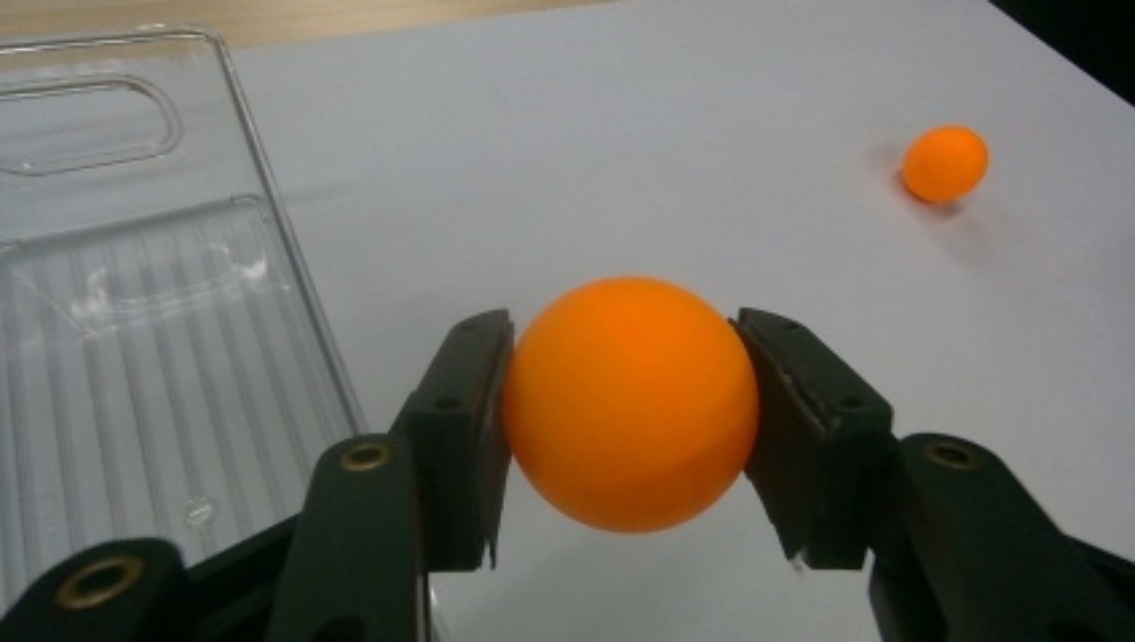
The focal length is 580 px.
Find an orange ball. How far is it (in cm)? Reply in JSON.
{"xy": [948, 153], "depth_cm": 30.1}
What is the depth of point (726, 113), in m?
0.335
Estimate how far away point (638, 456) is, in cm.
6.8
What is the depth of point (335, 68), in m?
0.292
